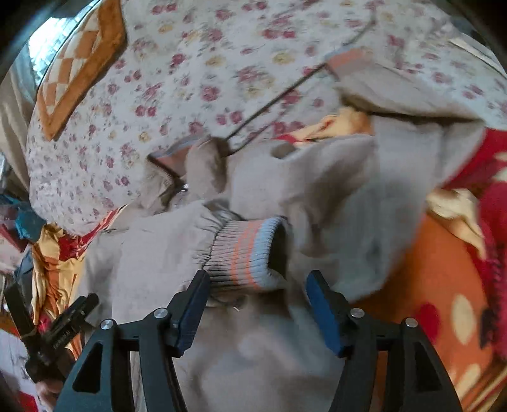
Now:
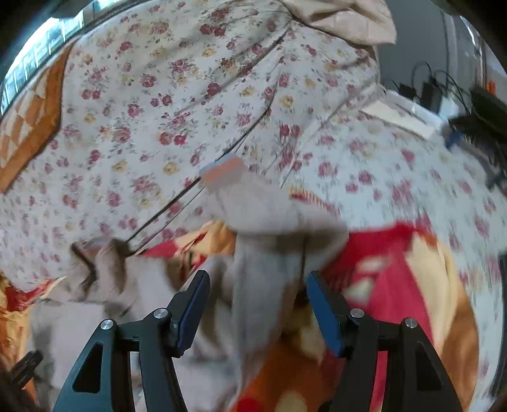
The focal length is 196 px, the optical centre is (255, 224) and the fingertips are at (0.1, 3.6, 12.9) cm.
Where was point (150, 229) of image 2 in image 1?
[258, 122]
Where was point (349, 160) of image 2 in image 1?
[458, 75]
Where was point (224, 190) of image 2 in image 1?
[360, 73]
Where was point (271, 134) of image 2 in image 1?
[381, 40]
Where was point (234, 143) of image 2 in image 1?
[351, 39]
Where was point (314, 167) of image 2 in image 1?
[428, 75]
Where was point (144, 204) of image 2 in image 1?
[253, 94]
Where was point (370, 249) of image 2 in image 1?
[505, 143]
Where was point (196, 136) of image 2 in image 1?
[307, 32]
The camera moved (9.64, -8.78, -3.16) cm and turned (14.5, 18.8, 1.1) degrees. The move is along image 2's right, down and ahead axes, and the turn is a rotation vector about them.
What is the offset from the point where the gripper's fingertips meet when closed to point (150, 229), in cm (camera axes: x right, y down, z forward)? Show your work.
In image 1: (258, 122)
Lens distortion: too large to triangulate
Depth by eye ~ 30.7 cm
Right of the camera ~ -18.3 cm
Down from the camera ~ 0.9 cm
Offset = (right, down, depth) - fingertips = (-18.3, 0.9, 30.7) - (0.1, 3.6, 12.9) = (-18.4, -2.7, 17.8) cm
Would the fingertips close on that exact spot? no
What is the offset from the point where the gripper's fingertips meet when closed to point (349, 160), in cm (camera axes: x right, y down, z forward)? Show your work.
In image 1: (458, 75)
Lens distortion: too large to triangulate
Depth by eye ~ 25.8 cm
Right of the camera ~ 14.1 cm
Down from the camera ~ -9.5 cm
Offset = (right, down, depth) - fingertips = (14.1, -9.5, 25.8) - (0.1, 3.6, 12.9) = (14.0, -13.1, 12.9) cm
Would the fingertips close on that exact spot? no
